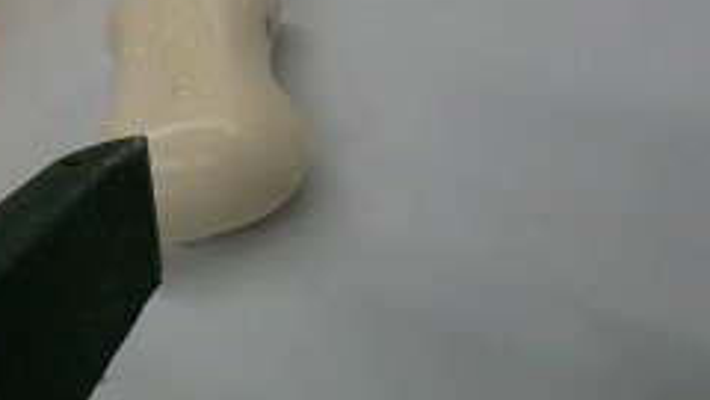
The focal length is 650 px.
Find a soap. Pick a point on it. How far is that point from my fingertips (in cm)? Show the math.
Where the fingertips would meet: at (446, 155), depth ~ 11.2 cm
Soap: at (202, 99), depth ~ 13.9 cm
Forward = object depth - fingertip depth = 13.9 - 11.2 = 2.7 cm
Right of the fingertips ~ -5.1 cm
Down from the fingertips ~ -1.1 cm
Distance = sqrt(forward**2 + right**2 + down**2) = sqrt(2.7**2 + (-5.1)**2 + (-1.1)**2) = 5.9 cm
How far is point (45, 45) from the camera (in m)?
0.22
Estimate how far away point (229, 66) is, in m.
0.15
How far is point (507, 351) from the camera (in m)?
0.12
